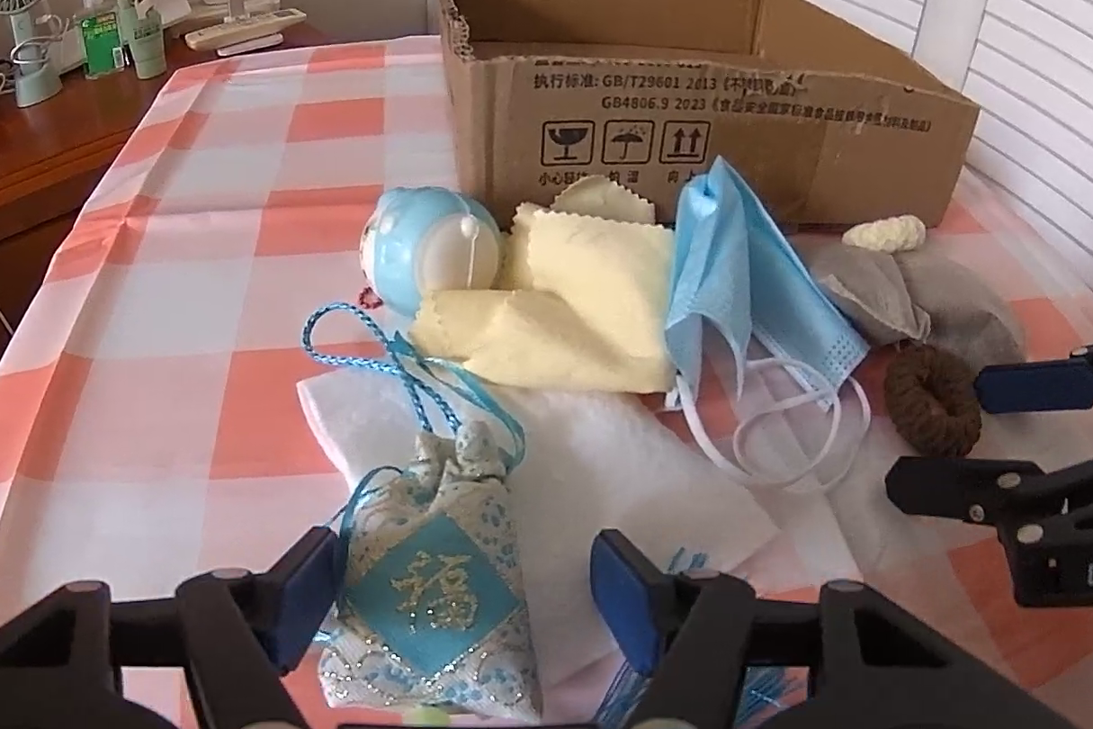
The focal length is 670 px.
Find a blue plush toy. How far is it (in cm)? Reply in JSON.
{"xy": [431, 247], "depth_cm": 20.8}
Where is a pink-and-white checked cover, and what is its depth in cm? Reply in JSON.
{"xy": [294, 157], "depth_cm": 33.2}
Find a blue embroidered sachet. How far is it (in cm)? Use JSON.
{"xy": [431, 589], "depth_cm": 13.2}
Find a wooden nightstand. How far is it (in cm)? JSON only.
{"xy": [24, 138], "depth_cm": 52.4}
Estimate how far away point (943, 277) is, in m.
0.22
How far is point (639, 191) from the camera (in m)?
0.26
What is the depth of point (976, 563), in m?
0.16
